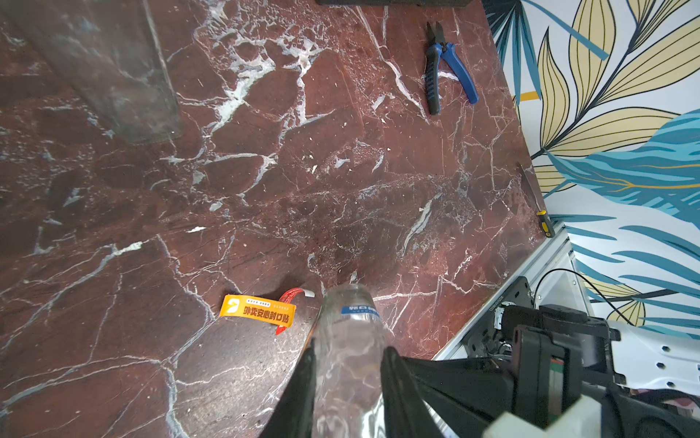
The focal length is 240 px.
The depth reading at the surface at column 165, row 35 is 25 cm.
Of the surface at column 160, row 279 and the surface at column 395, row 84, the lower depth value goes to the surface at column 160, row 279.
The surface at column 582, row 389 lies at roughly 14 cm from the camera.
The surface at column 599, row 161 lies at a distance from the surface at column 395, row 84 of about 46 cm.
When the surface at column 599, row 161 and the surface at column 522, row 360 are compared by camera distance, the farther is the surface at column 599, row 161.
